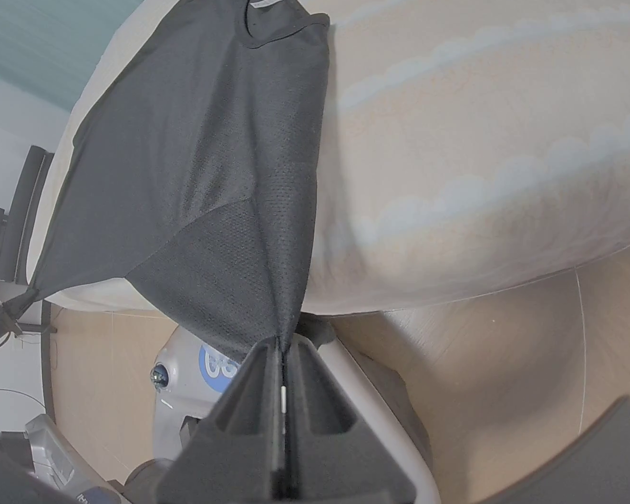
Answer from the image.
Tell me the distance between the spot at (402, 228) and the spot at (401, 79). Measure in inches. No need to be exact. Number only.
3
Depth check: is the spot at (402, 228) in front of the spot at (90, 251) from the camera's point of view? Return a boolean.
True
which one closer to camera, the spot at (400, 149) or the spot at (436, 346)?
spot at (400, 149)
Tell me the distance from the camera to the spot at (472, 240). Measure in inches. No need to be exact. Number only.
5
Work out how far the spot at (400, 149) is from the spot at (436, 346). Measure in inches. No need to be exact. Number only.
19
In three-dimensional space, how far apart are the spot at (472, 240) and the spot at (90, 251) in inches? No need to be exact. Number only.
15
